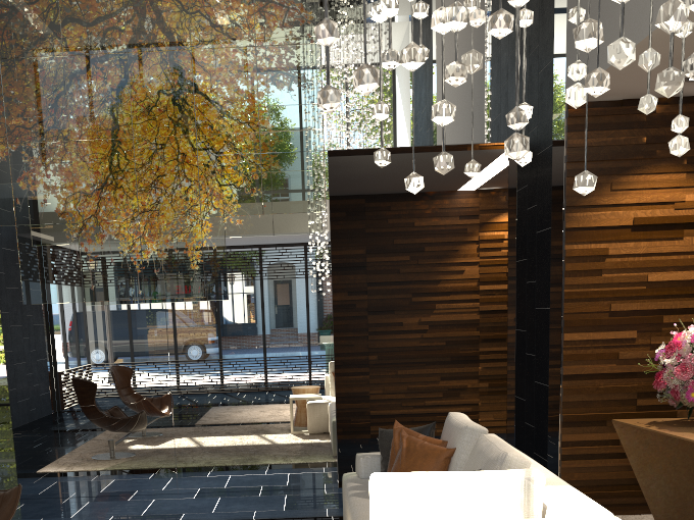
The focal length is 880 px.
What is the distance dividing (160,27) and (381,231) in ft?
14.4

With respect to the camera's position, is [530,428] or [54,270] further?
[530,428]

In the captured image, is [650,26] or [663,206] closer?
[650,26]

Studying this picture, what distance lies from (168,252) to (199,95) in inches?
43.4

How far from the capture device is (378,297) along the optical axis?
10.5 m

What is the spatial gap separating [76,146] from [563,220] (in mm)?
3453

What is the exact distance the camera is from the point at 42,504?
23.3 feet

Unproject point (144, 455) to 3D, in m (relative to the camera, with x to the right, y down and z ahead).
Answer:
(-1.75, 1.64, 7.39)

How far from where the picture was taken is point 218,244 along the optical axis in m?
7.51

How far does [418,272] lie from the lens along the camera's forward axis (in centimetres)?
1051

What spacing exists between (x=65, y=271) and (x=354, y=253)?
450cm

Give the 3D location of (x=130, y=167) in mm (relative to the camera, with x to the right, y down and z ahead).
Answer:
(-1560, -646, 6596)

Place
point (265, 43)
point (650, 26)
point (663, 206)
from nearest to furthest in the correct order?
point (650, 26)
point (663, 206)
point (265, 43)

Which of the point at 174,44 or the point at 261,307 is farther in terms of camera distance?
the point at 261,307

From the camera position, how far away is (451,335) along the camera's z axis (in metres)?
10.5

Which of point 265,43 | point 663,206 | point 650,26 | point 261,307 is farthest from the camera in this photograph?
point 261,307

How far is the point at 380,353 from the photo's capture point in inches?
411

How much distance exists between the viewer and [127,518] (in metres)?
6.48

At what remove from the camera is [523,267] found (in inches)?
290

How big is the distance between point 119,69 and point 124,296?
1.56m

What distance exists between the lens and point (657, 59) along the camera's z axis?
213cm

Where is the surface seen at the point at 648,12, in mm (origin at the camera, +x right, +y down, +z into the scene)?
(1473, -1165, 4869)

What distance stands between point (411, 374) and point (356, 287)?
1210 mm
